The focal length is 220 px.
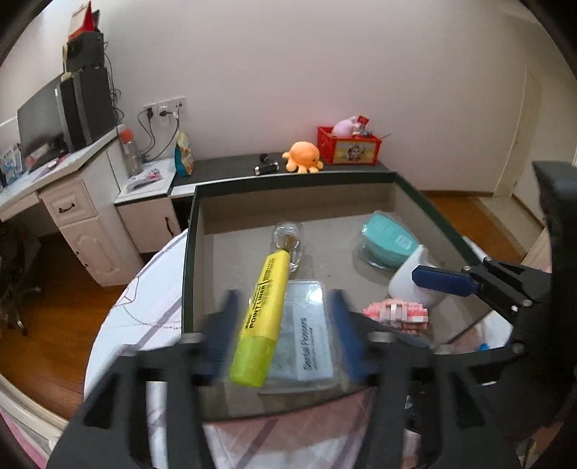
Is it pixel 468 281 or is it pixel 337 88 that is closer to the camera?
pixel 468 281

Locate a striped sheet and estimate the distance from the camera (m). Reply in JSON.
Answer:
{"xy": [144, 306], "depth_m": 0.186}

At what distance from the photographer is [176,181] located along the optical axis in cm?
98.3

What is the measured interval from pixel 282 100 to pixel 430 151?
1.30 meters

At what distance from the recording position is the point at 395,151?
1.41 meters

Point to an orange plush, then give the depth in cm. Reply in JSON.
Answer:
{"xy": [303, 157], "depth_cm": 99.7}

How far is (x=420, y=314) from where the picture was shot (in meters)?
0.12

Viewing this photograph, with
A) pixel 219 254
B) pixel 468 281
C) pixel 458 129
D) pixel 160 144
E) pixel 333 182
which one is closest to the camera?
pixel 468 281

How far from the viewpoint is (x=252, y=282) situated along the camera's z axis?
0.21 m

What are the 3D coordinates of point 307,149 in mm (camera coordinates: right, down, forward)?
(114, -414, 990)

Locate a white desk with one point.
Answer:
(72, 202)

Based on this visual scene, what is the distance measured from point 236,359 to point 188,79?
123.4cm

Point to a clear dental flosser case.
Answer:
(310, 335)

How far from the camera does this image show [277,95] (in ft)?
3.37

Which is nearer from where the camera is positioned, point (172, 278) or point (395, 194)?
point (172, 278)

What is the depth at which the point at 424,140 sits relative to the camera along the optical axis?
137.4 cm

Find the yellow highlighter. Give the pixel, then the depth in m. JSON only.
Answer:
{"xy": [263, 317], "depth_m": 0.137}

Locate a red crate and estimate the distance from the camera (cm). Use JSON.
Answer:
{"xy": [348, 149], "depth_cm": 109.9}

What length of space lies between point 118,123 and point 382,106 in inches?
62.57

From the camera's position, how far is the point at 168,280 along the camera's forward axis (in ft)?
0.70

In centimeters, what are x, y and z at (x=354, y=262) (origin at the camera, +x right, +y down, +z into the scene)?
(7.8, 2.7, 23.6)

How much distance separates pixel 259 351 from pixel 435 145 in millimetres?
2002

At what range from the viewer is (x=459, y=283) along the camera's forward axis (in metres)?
0.12
